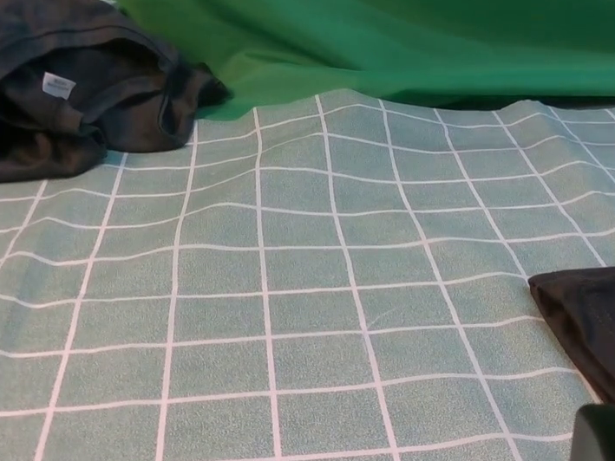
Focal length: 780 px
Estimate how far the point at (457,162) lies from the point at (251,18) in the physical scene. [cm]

19.9

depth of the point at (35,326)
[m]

0.391

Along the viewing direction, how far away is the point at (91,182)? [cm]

52.7

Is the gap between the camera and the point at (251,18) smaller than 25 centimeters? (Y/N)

N

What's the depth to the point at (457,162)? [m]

0.531

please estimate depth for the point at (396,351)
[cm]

36.9

